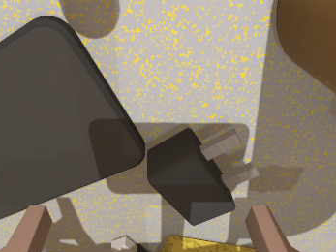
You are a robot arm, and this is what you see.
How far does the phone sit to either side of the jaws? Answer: Maybe 6.0 cm left.
